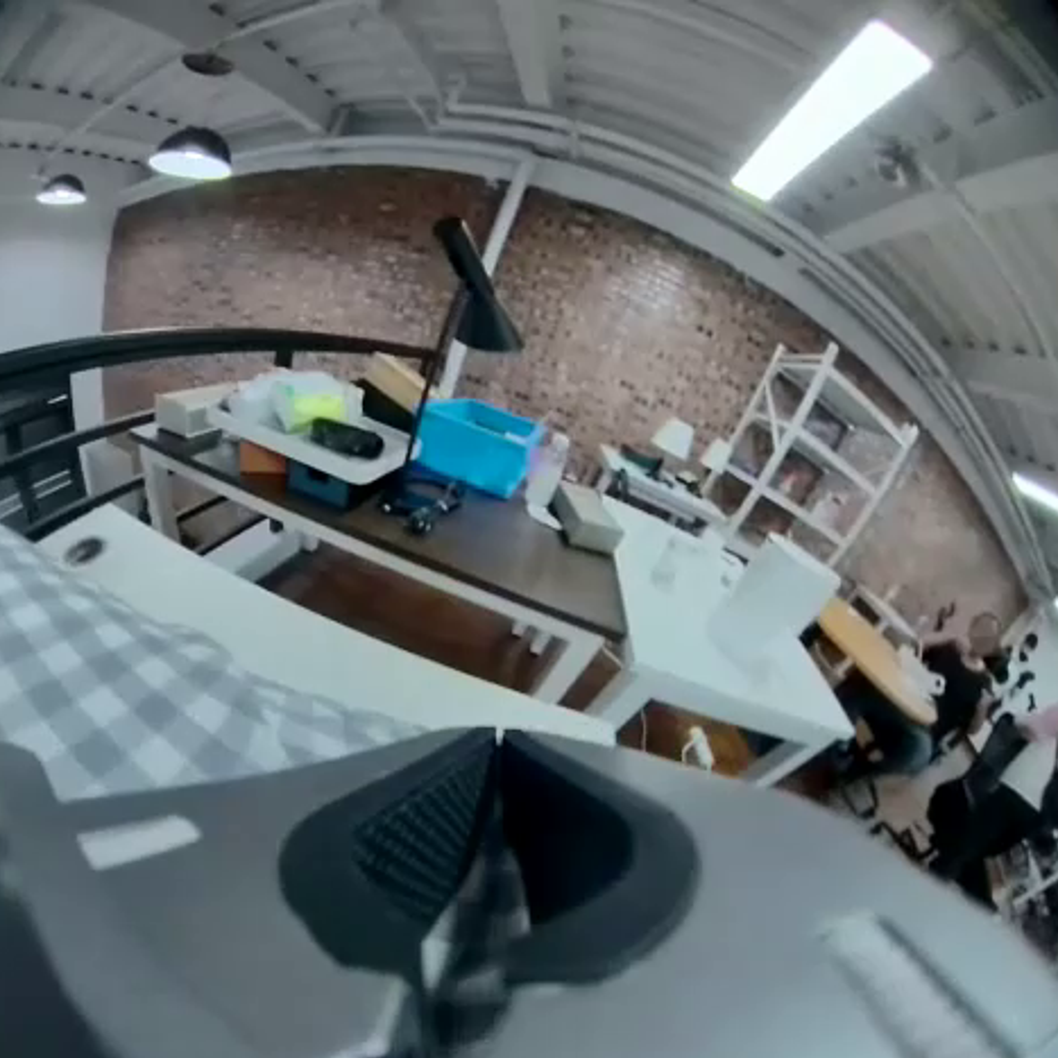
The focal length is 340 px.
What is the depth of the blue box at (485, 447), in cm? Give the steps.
Actual span ≈ 28.2 cm
Edges: (422, 424), (529, 463)
Apparent span = sqrt((529 - 422)^2 + (463 - 424)^2) = 114 px
Distance from the camera = focal length * actual span / apparent span = 340 * 28.2 / 114 = 84.1 cm
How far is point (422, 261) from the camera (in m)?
2.06
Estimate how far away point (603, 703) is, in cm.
57.3
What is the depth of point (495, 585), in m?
0.55
